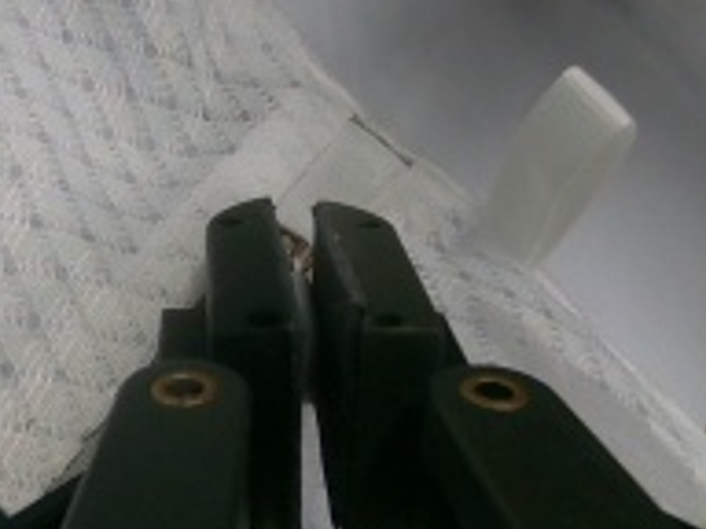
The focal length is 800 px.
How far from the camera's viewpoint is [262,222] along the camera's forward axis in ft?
0.35

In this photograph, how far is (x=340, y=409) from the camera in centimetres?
8.7

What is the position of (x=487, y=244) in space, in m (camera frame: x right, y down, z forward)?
(0.024, -0.004, 0.152)

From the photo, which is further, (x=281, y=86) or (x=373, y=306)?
(x=281, y=86)

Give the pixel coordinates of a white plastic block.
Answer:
(560, 163)

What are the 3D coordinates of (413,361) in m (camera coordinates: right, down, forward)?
(0.006, 0.010, 0.082)

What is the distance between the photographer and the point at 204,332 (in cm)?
9.2

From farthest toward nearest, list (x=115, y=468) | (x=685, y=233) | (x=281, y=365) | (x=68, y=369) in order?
1. (x=685, y=233)
2. (x=68, y=369)
3. (x=281, y=365)
4. (x=115, y=468)

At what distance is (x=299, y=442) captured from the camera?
0.09 meters

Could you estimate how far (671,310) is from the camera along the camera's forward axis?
7.20 inches

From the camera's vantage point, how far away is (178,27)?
0.482ft

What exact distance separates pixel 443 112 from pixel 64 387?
10.2 cm

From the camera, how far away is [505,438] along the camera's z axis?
0.232 ft

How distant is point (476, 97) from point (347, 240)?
3.55 inches

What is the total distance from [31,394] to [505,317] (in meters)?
0.08

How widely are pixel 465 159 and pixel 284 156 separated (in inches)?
1.98

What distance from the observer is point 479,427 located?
0.07 meters

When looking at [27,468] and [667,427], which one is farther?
[667,427]
